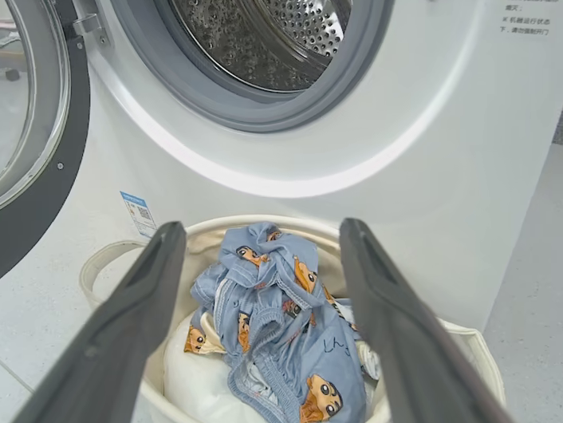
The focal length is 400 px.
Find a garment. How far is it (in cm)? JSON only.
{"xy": [286, 335], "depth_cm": 38.8}
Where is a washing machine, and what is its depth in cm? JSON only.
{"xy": [248, 114], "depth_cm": 46.7}
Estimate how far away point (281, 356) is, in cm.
38.7
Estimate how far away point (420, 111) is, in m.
0.34
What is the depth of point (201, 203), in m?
0.59
